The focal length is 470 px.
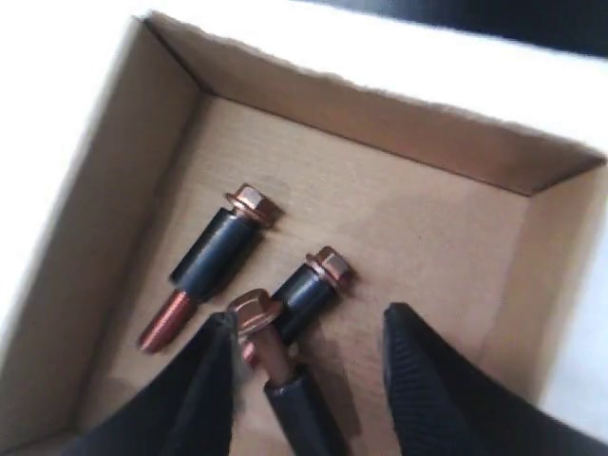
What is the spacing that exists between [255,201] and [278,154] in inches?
1.09

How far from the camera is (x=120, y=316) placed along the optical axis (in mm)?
185

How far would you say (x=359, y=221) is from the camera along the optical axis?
18.1cm

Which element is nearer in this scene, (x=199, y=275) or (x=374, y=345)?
(x=374, y=345)

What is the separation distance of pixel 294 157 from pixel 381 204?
0.130ft

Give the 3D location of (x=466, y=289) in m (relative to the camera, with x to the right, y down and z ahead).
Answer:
(0.060, 0.030, 0.173)

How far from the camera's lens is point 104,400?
0.592 feet

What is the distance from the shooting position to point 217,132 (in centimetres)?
19.2

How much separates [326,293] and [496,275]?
6.4 centimetres

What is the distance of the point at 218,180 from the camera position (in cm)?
18.9

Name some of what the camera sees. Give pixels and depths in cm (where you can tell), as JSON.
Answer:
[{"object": "cardboard box", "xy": [399, 124]}, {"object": "black sleeve", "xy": [306, 414], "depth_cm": 15.3}]

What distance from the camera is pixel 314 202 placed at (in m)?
0.183

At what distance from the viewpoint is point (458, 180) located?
0.593 feet

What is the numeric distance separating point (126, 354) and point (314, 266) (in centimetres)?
8.3

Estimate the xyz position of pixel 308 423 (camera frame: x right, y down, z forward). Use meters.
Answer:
(0.001, 0.070, 0.153)

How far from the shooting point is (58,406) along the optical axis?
0.560ft

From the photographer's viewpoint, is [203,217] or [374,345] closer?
[374,345]

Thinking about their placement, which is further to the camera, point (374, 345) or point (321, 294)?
point (321, 294)
